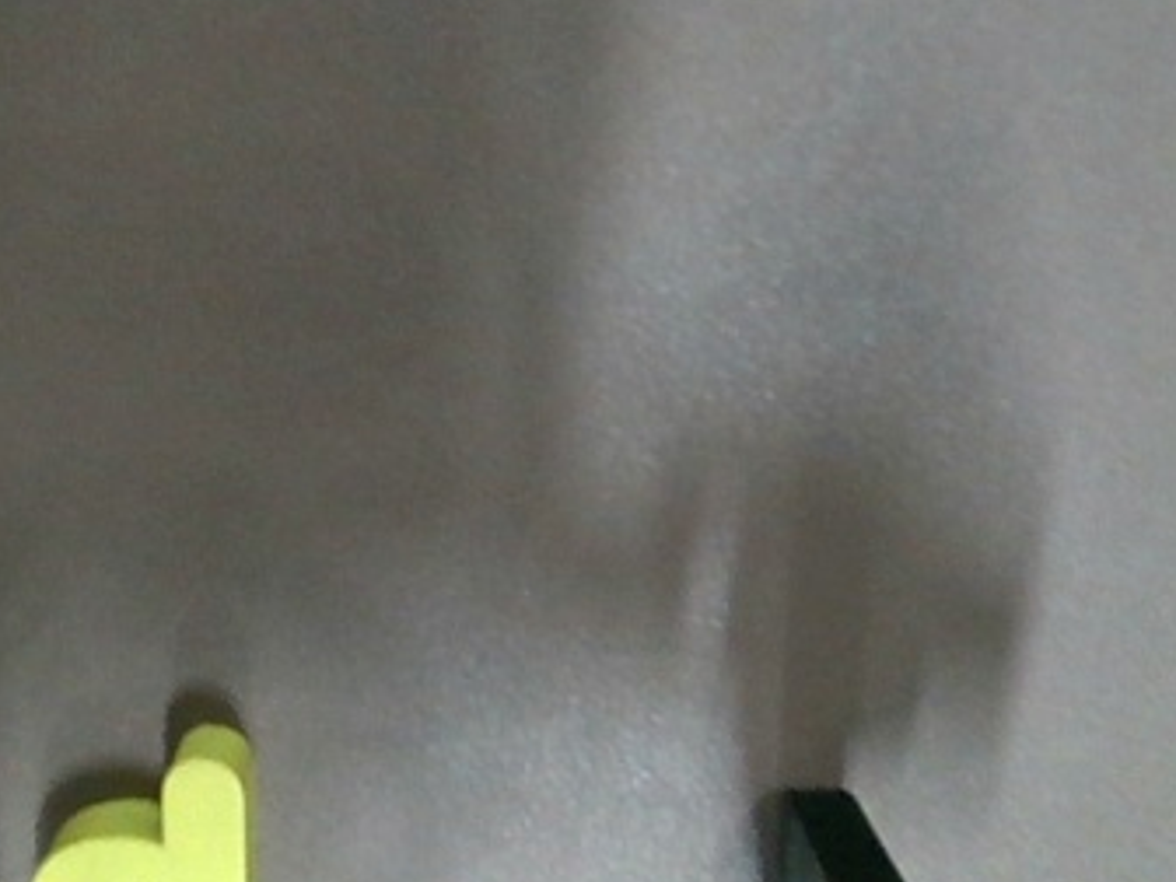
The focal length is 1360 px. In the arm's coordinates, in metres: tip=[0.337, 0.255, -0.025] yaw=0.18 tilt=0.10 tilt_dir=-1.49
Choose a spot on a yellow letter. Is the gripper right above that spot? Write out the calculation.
Yellow letter: at (176, 855)
Spot straight below the gripper: (387, 813)
Error right in the image ~ -0.019 m
Error up in the image ~ 0.011 m, after correcting for the viewing angle (in raw pixels, the point is below the landing spot)
Image right, in the arm's axes = (cos(yaw), sin(yaw)) = (cos(0.18), sin(0.18)) = (0.984, 0.179)
Image up, in the arm's axes = (-sin(yaw), cos(yaw)) = (-0.179, 0.984)
Move = error right * image right + error up * image up = -0.019 * (0.984, 0.179) + 0.011 * (-0.179, 0.984) = (-0.021, 0.007) m
New position = tip + move = (0.337, 0.255) + (-0.021, 0.007) = (0.316, 0.262) m
Distance to move = sqrt((-0.021)**2 + 0.007**2) = 0.022 m
Lined up (within 0.02 m)? 0.022 >= 0.02, so no
